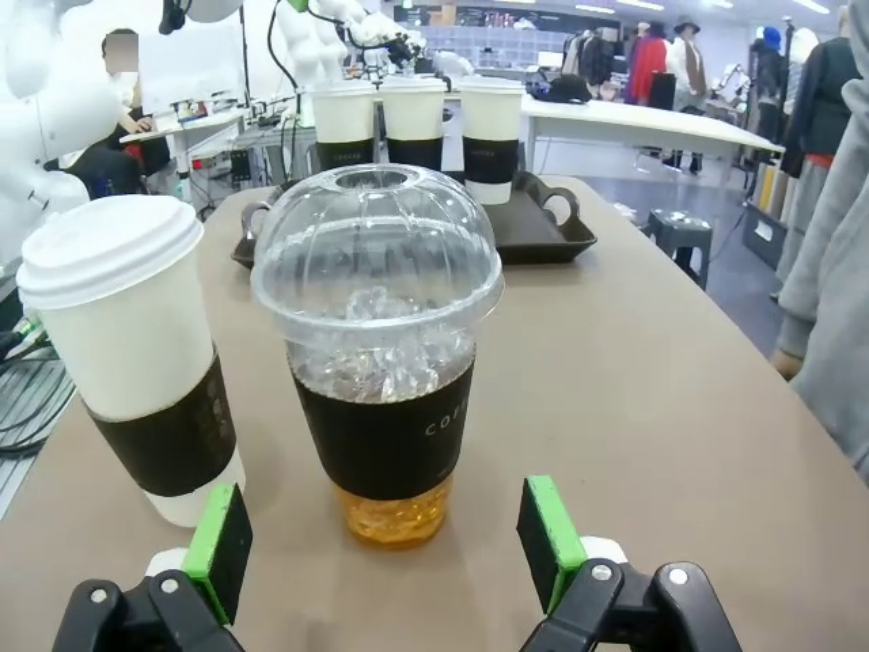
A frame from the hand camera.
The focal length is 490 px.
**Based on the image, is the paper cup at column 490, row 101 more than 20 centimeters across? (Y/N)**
N

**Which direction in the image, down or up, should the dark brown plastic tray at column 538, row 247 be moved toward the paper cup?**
up

